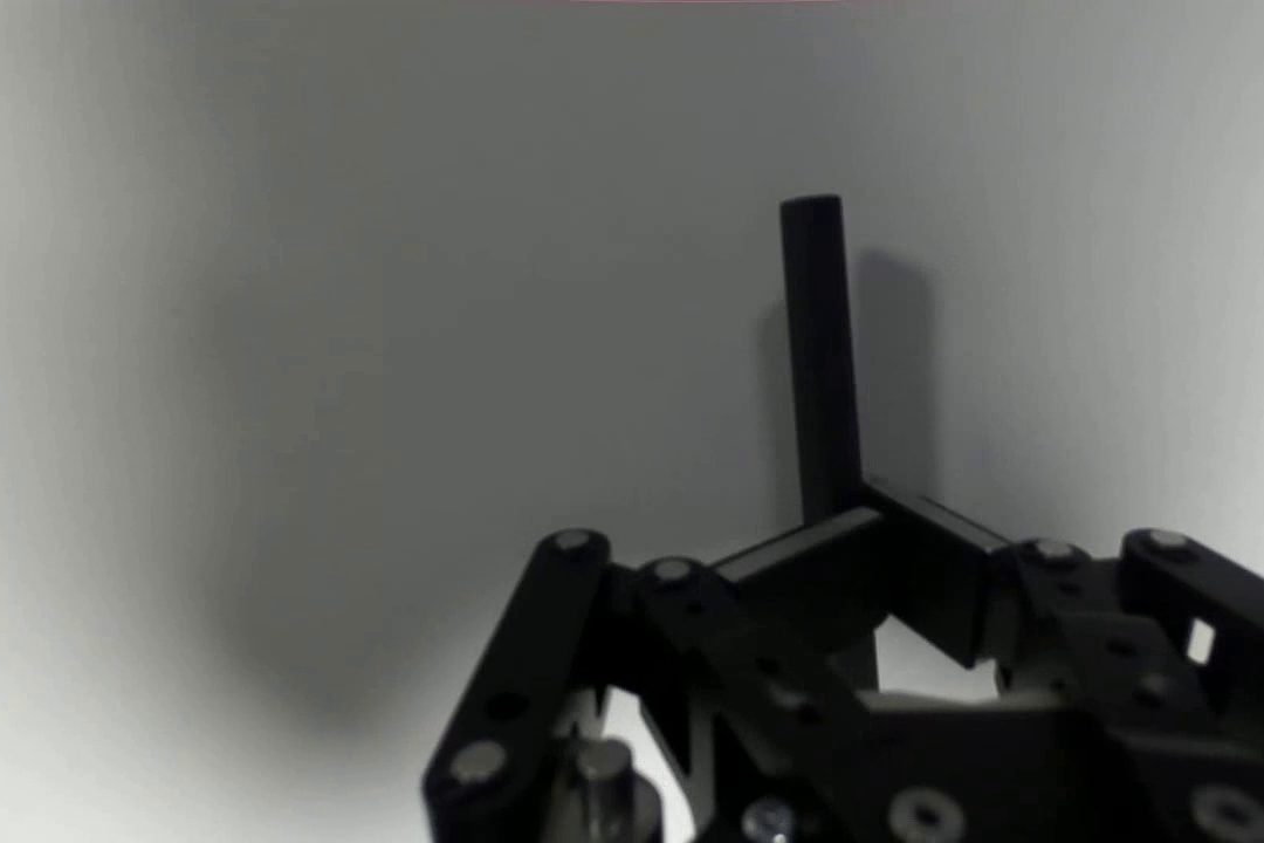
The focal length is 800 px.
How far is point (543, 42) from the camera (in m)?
0.150
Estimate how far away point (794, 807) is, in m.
0.080
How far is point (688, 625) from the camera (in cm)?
10.9
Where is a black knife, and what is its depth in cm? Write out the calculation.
Location: (824, 341)
Edges: (790, 361), (852, 357)
Size in pixels = sqrt((852 - 790)^2 + (361 - 357)^2) = 62 px
Physical size ≈ 1.2 cm
Distance from the camera = focal length * physical size / size in pixels = 800 * 1.2 / 62 = 15.5 cm
